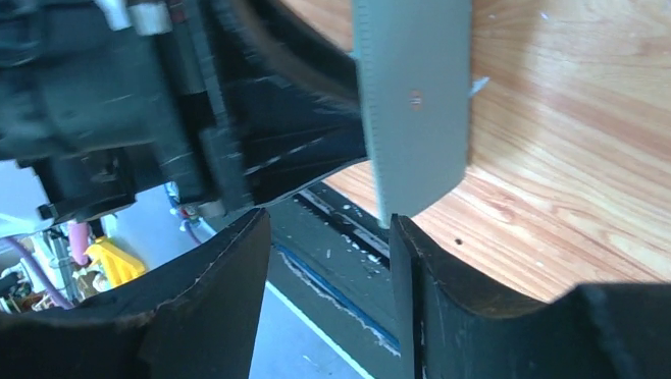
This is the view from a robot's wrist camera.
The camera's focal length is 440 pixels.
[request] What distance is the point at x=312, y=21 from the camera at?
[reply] Its depth is about 29.2 centimeters.
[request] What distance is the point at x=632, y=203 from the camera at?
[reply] Its depth is about 19.3 centimeters.
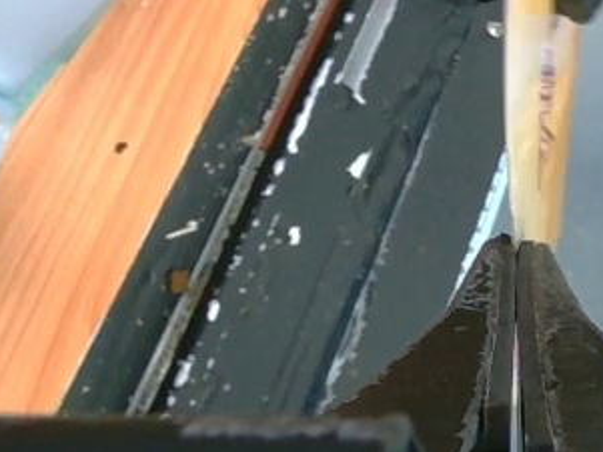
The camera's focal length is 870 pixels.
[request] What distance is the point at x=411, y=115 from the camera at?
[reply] Its depth is about 38.6 centimeters.
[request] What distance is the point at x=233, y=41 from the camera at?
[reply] Its depth is about 32.8 centimeters.
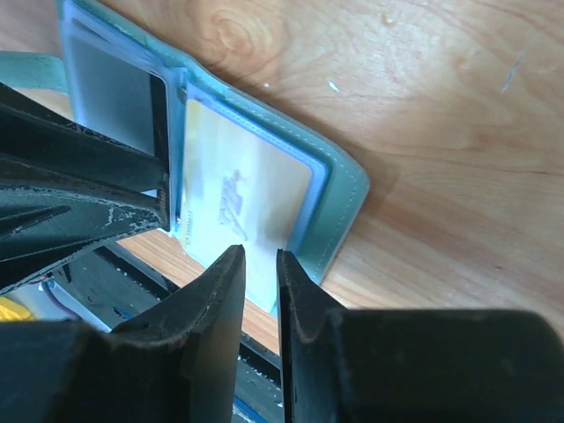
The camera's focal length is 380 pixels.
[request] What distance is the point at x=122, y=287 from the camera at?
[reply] Its depth is about 31.1 centimeters.
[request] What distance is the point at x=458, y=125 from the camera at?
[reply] Its depth is about 9.8 centimeters.
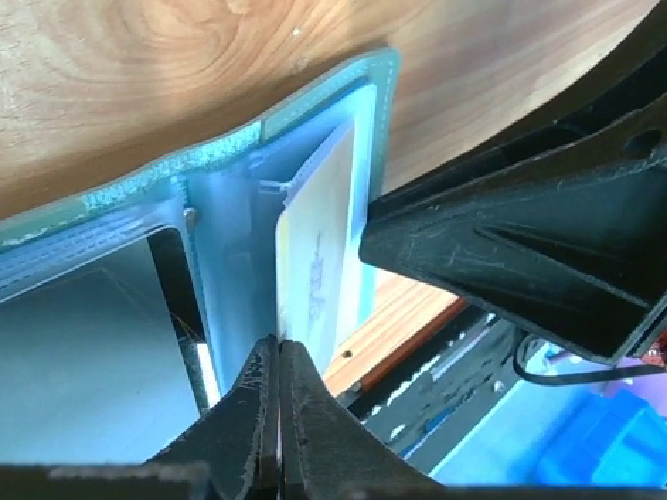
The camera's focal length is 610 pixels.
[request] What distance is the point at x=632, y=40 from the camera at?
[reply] Its depth is about 17.3 centimeters.
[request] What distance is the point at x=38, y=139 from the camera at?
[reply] Its depth is about 11.2 centimeters.
